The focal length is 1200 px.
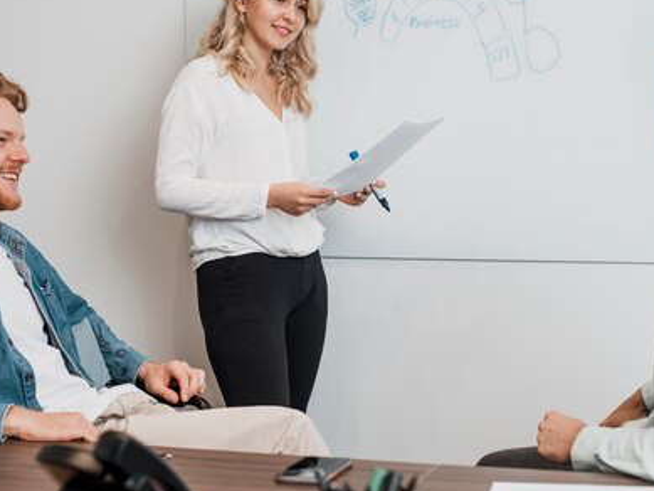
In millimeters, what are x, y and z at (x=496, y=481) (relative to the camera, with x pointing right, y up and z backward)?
(247, -344, -1755)

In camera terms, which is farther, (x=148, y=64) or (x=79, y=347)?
(x=148, y=64)

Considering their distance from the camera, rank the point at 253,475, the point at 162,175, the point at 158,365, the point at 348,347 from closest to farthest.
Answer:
the point at 253,475
the point at 158,365
the point at 162,175
the point at 348,347

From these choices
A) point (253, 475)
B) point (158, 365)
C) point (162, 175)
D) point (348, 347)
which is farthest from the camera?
point (348, 347)

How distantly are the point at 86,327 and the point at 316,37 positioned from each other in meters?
1.36

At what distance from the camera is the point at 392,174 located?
143 inches

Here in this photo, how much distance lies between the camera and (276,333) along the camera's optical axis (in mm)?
3194

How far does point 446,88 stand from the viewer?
11.8 feet

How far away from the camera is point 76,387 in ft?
8.15

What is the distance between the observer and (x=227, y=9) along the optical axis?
3.33m

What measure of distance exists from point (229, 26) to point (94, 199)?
3.12 ft

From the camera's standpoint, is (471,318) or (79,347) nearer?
(79,347)

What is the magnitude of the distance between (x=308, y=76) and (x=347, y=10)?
0.98 feet

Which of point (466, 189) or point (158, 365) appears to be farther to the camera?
point (466, 189)

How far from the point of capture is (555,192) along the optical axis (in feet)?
11.6

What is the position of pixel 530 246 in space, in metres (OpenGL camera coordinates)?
(0.60, 0.00, -3.57)

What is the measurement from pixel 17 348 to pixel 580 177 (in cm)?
178

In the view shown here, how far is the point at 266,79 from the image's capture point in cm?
340

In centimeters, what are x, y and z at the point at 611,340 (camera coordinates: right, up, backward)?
(83, -28, -352)

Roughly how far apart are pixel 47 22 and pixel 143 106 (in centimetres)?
44

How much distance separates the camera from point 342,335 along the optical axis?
378 cm

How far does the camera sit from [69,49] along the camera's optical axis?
3959 mm

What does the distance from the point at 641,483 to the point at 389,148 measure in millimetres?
1395
